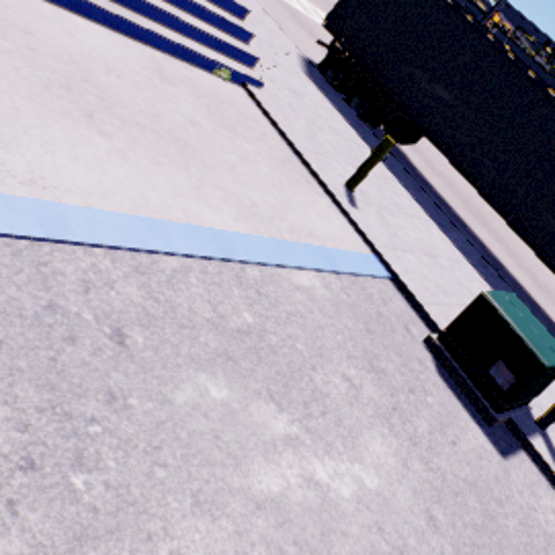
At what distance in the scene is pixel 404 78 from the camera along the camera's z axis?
52.3ft

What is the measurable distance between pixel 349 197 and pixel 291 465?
651 cm

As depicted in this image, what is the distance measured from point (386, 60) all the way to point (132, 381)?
13299 mm

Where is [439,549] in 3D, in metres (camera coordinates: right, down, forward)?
(1.50, 2.47, 5.99)

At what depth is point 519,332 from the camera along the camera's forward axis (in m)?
8.36

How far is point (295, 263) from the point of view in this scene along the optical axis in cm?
840

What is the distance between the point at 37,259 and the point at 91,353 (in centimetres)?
97

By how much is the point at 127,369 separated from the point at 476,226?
14057mm

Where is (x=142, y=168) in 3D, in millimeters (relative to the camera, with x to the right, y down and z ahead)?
(-1441, -1246, 7758)

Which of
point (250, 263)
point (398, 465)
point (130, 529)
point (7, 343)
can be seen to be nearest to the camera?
point (130, 529)

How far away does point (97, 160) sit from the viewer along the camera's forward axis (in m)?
7.29

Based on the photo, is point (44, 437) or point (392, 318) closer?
point (44, 437)

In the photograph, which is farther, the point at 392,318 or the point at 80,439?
the point at 392,318

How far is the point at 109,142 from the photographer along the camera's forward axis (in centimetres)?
775

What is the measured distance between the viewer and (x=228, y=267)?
741cm

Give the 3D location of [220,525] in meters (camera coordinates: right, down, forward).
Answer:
(-0.34, 1.67, 4.81)

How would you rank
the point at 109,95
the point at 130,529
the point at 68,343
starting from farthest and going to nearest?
the point at 109,95, the point at 68,343, the point at 130,529

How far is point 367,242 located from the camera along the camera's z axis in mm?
10473

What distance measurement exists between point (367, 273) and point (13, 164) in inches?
195

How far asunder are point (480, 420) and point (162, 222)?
4721mm

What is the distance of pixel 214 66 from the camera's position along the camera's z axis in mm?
11903

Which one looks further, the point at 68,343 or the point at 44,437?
the point at 68,343

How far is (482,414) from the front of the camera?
8529mm
